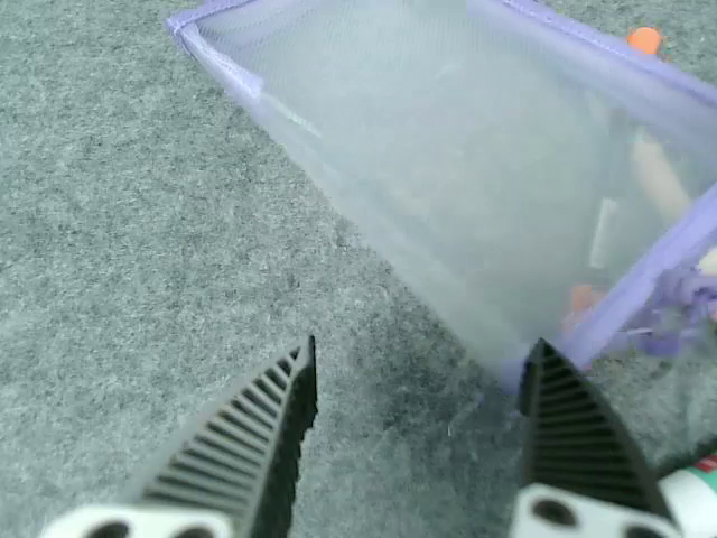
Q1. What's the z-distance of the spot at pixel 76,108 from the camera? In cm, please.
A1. 24.1

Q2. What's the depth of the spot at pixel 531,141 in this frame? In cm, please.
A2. 22.4

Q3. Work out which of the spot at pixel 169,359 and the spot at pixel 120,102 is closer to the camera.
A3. spot at pixel 169,359

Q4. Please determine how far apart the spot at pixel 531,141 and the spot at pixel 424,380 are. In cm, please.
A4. 11.6

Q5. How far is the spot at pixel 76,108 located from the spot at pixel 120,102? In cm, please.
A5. 2.1

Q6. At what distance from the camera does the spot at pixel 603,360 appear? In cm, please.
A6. 18.8

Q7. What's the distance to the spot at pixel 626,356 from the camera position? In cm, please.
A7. 18.8

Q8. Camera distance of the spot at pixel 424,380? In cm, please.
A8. 18.7

